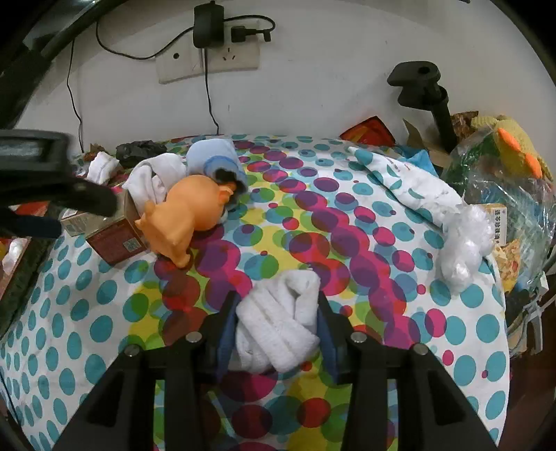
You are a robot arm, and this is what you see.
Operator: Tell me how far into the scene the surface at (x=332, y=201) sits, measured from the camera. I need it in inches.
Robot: 8.0
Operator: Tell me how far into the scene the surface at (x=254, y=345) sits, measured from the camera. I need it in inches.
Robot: 3.6
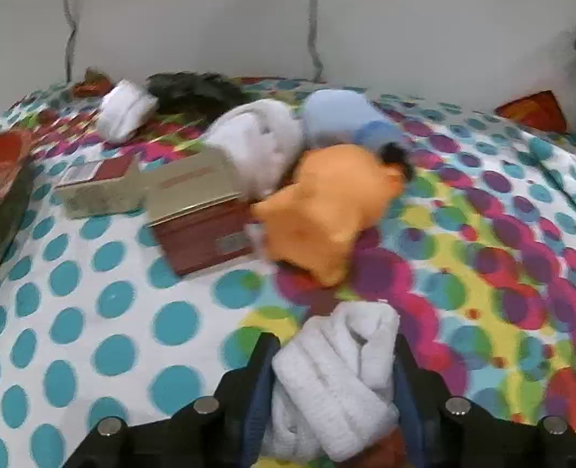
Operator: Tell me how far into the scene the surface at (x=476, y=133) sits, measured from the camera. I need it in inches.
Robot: 10.7
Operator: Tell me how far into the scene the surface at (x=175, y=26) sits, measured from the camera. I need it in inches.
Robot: 12.8
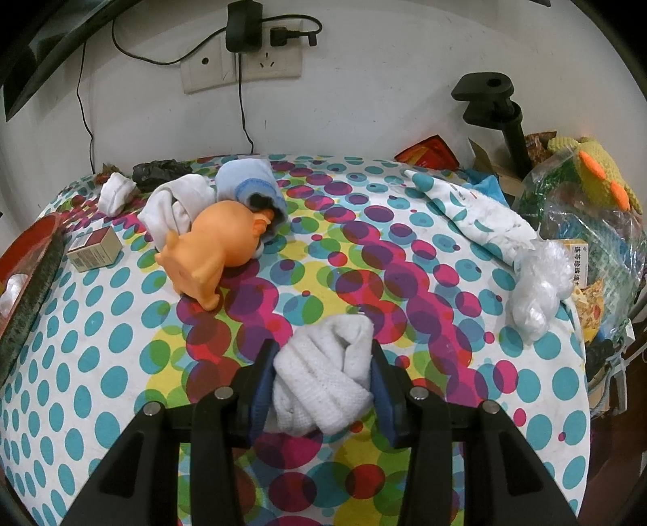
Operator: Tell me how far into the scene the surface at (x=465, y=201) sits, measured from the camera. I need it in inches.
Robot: 8.1
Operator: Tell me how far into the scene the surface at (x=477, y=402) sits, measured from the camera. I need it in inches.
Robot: 4.2
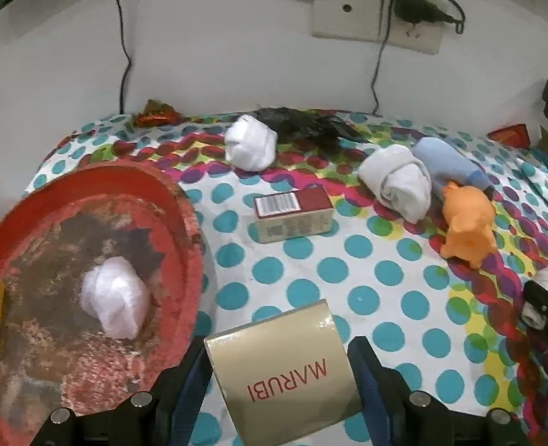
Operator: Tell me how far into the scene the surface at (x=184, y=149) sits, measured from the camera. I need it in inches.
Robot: 13.7
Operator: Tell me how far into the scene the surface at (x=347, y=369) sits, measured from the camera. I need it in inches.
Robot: 3.4
